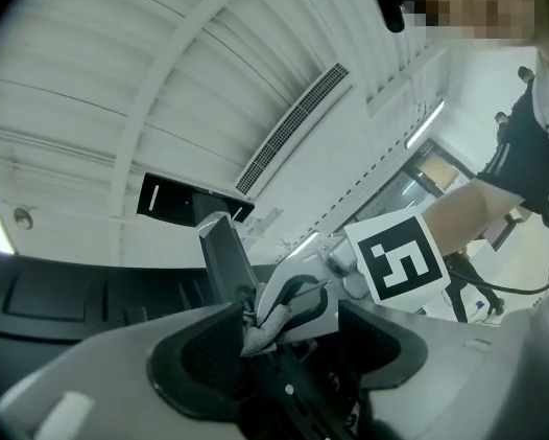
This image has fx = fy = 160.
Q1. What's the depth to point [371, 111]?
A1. 59.5 inches

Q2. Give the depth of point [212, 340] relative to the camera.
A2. 3.0 inches

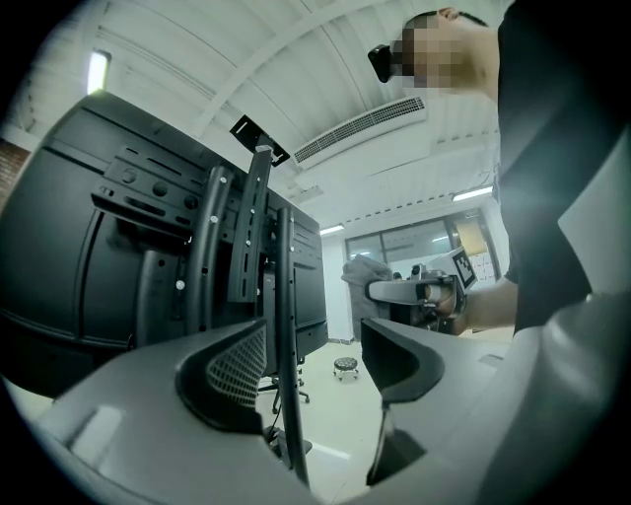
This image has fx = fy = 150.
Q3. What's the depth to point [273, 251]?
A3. 16.8 inches

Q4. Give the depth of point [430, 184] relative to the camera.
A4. 90.3 inches

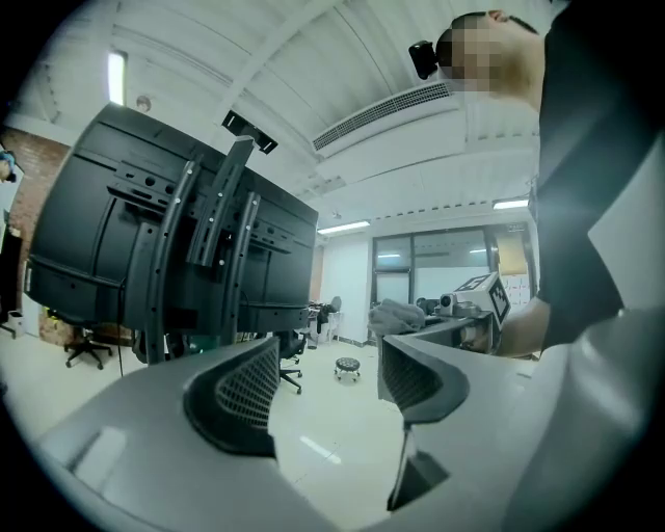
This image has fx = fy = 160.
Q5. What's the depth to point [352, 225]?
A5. 122.1 inches

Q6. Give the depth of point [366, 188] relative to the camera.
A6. 100.0 inches

